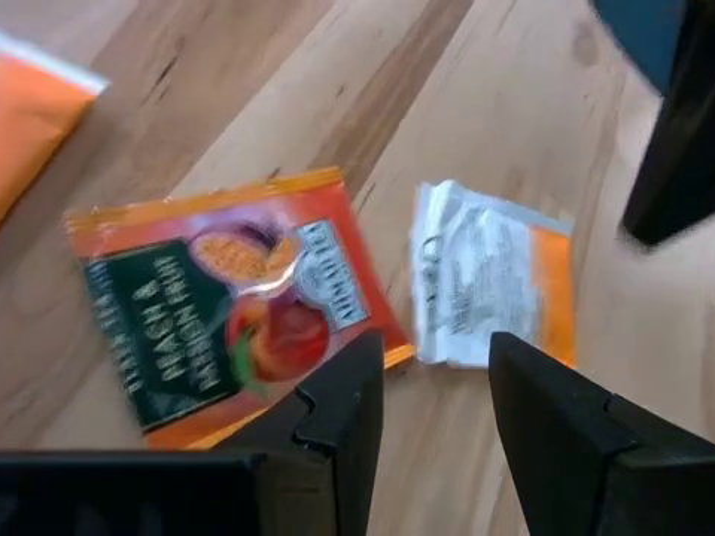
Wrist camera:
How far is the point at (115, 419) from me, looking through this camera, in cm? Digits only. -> 11.8
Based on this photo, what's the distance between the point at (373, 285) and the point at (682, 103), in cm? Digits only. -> 10.8
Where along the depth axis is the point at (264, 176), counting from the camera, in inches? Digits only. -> 6.0
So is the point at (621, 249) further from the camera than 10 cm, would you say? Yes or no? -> Yes
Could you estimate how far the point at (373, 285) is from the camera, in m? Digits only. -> 0.154
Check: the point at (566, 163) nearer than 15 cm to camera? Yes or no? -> No
